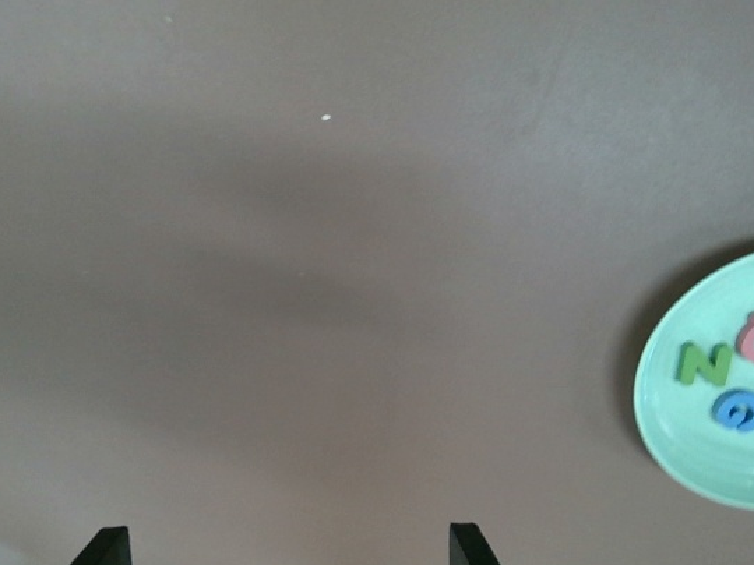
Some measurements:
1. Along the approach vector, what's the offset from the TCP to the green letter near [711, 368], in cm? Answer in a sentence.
The forward distance from the fingertips along the tool axis to the green letter near [711, 368] is 21.7 cm.
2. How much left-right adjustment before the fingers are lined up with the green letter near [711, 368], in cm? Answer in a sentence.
The lateral offset of the green letter near [711, 368] from the gripper fingertips is 28.7 cm right.
